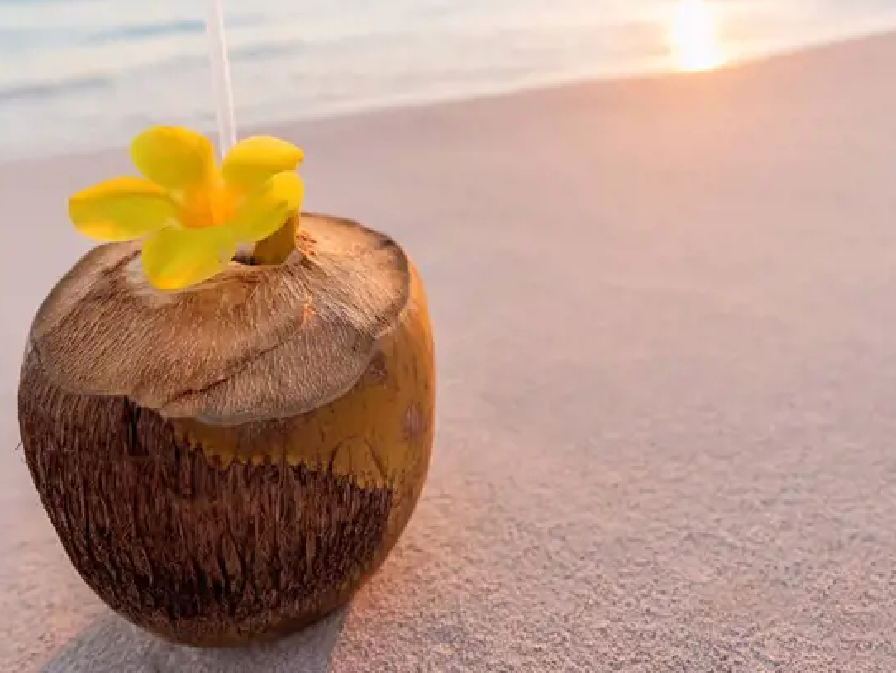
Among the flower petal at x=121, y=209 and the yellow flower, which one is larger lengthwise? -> the yellow flower
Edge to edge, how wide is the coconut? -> roughly 5.8 inches
